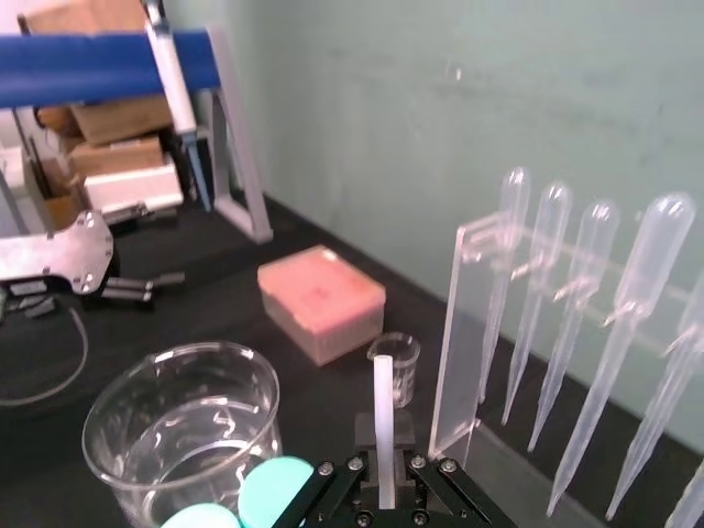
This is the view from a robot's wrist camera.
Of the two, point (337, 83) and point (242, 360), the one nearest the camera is point (242, 360).
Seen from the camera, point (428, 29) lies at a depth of 28.0 inches.
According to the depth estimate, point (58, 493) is 11.9 inches from the camera.
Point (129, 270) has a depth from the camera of 22.3 inches.
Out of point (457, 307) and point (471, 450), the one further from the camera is point (471, 450).
